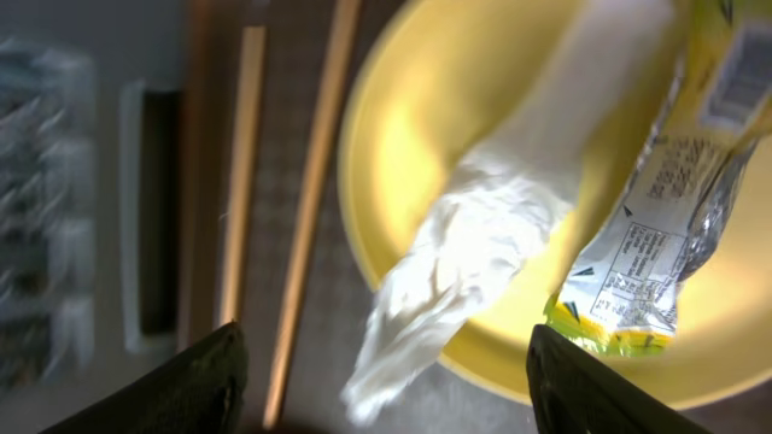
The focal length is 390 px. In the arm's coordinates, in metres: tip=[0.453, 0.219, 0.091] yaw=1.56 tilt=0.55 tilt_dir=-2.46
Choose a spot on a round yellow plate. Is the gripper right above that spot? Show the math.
Round yellow plate: at (460, 53)
Where the gripper would land: (445, 298)
Gap right in the picture ≈ 0.003 m
Gap up in the picture ≈ 0.104 m
Picture right, in the arm's axes = (cos(yaw), sin(yaw)) = (cos(1.56), sin(1.56)) = (0.011, 1.000)
Picture up, in the arm's axes = (-sin(yaw), cos(yaw)) = (-1.000, 0.011)
Move = gap right × picture right + gap up × picture up = 0.003 × (0.011, 1.000) + 0.104 × (-1.000, 0.011) = (-0.104, 0.004) m
Target = tip + move = (0.453, 0.219) + (-0.104, 0.004) = (0.349, 0.223) m
Length of the move = √((-0.104)² + 0.004²) = 0.104 m
Lined up (within 0.02 m)? 0.104 ≥ 0.02, so no
